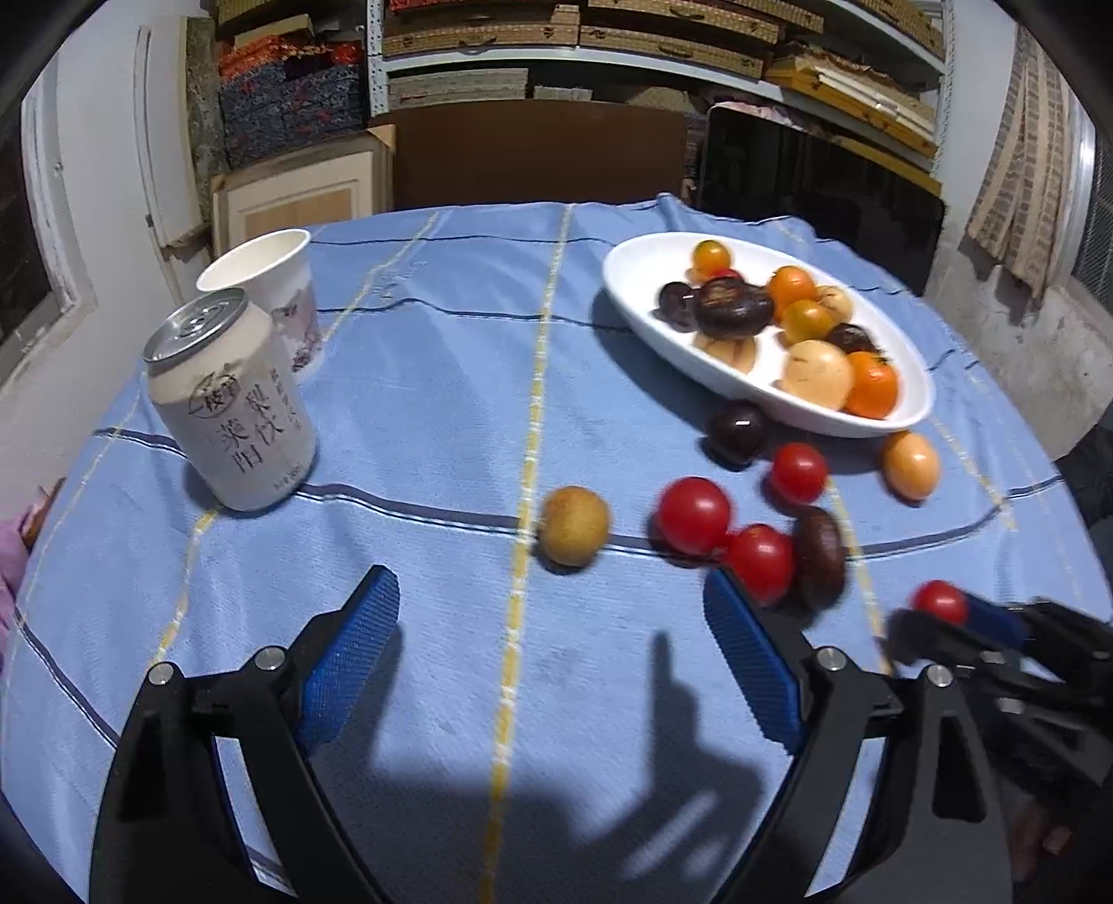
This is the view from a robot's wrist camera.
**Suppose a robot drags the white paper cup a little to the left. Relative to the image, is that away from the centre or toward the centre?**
Away from the centre

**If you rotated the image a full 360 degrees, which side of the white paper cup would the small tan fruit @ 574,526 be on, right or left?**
Right

